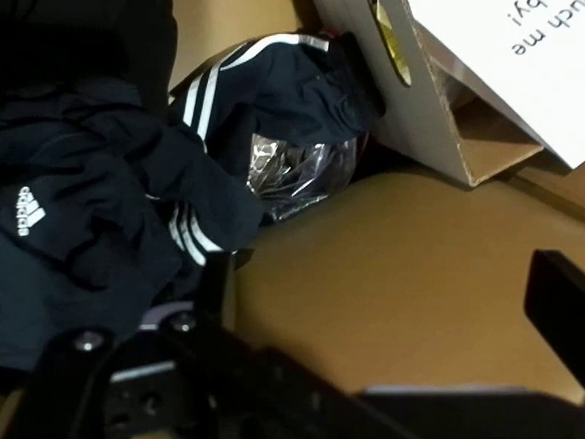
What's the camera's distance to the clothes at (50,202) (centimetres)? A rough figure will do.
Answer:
About 38 centimetres.
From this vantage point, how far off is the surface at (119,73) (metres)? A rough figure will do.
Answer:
About 0.49 metres.
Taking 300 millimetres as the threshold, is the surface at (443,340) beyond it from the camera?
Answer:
Yep.
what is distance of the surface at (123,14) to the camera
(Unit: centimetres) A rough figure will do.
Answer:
About 48 centimetres.
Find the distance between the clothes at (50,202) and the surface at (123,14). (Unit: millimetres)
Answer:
About 200 millimetres.
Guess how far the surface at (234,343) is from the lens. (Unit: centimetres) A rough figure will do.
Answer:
About 11 centimetres.
